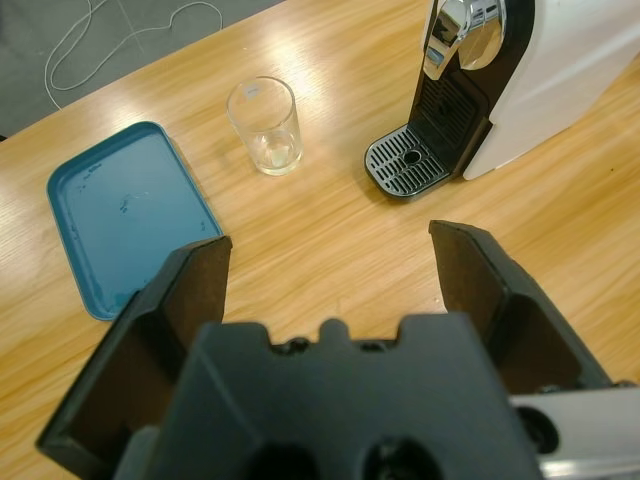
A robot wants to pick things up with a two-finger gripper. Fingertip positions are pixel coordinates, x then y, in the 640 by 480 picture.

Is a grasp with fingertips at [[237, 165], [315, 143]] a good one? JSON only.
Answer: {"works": false, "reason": "slips"}

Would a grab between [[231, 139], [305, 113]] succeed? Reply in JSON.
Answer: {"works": true}

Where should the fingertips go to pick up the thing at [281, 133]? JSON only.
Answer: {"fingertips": [[225, 123], [301, 101]]}

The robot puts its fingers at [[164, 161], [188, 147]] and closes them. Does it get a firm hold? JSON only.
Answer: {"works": true}

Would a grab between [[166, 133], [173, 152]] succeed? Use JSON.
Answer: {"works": false, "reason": "too_narrow"}

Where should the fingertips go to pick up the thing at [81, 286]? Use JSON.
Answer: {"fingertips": [[53, 230], [73, 218]]}

